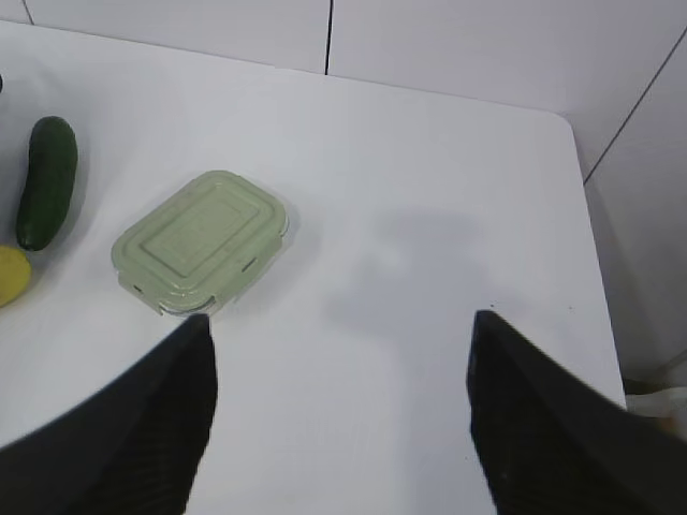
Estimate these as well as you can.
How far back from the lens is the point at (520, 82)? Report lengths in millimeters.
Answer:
Looks like 659 millimeters.
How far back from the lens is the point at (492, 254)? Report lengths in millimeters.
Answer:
Looks like 538 millimeters.
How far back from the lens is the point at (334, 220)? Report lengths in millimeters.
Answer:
Looks like 548 millimeters.
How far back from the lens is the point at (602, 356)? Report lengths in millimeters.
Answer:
Looks like 479 millimeters.
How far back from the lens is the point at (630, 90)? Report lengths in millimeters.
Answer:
Looks like 642 millimeters.
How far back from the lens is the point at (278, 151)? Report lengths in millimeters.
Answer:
Looks like 602 millimeters.
